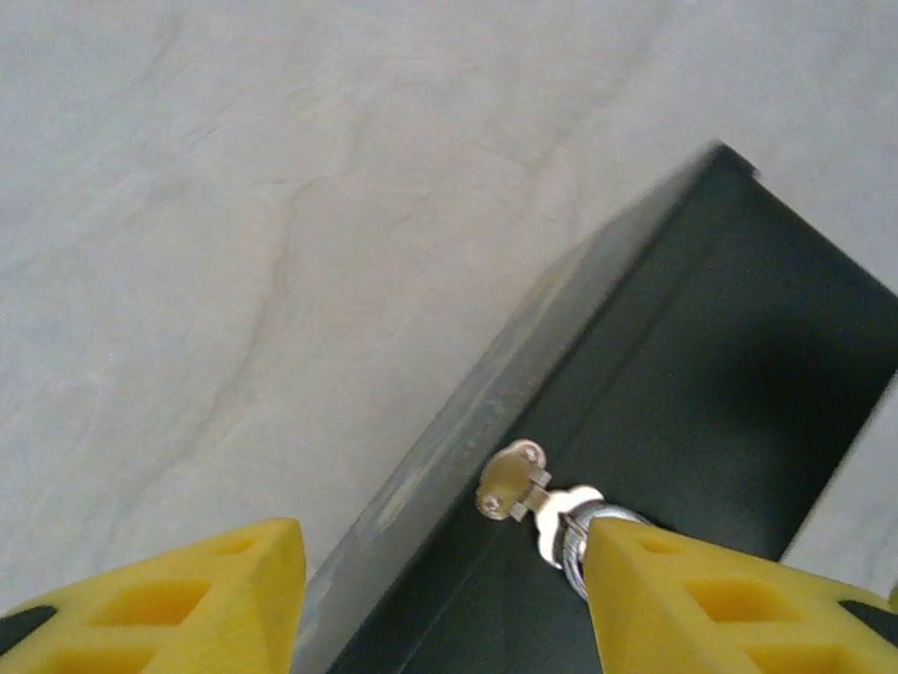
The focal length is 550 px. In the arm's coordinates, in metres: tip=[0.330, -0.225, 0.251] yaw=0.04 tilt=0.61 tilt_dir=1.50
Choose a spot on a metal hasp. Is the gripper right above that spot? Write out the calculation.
Metal hasp: pixel (515, 478)
Going straight down, the gripper lands at: (428, 499)
Error right in the picture ~ 0.022 m
Error up in the picture ~ 0.006 m
Picture right, in the arm's axes = (cos(yaw), sin(yaw)) = (cos(0.04), sin(0.04)) = (0.999, 0.040)
Picture up, in the arm's axes = (-sin(yaw), cos(yaw)) = (-0.040, 0.999)
Move = error right * picture right + error up * picture up = 0.022 * (0.999, 0.040) + 0.006 * (-0.040, 0.999) = (0.022, 0.007) m
Goal = tip + move = (0.330, -0.225) + (0.022, 0.007) = (0.352, -0.218) m
Length of the move = sqrt(0.022**2 + 0.007**2) = 0.023 m
Lined up (within 0.02 m)? 0.023 >= 0.02, so no
